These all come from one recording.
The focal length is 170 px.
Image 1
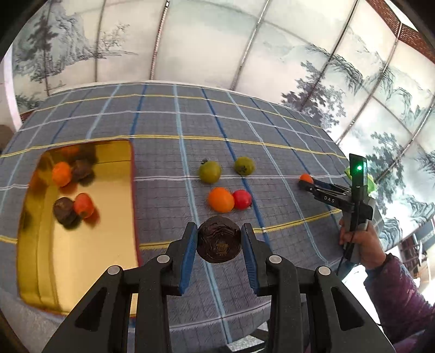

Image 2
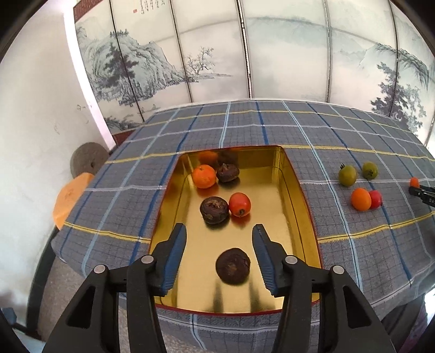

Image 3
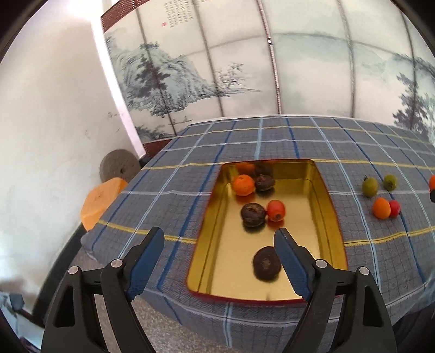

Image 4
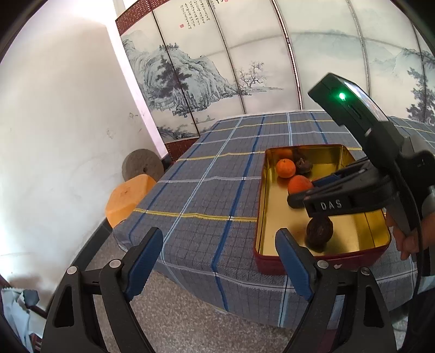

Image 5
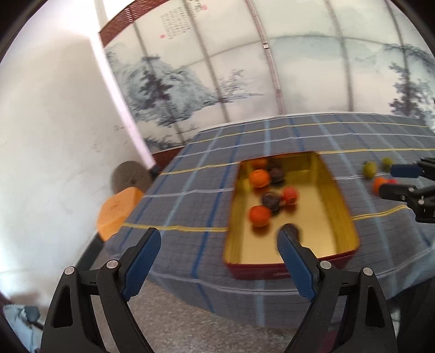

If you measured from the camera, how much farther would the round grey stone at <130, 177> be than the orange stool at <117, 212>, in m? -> 0.778 m
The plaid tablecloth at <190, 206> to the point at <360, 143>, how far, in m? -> 0.504 m
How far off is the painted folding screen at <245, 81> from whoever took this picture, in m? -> 0.976 m
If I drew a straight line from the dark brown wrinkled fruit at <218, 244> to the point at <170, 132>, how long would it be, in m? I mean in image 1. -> 0.291 m
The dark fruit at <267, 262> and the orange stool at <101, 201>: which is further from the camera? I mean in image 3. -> the orange stool
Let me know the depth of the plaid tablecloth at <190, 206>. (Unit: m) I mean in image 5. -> 0.367 m
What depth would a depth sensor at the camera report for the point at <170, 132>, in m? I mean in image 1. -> 0.338 m
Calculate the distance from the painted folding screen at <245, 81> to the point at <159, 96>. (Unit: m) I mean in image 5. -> 0.788 m
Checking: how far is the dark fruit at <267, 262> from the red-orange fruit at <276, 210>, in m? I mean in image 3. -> 0.083 m
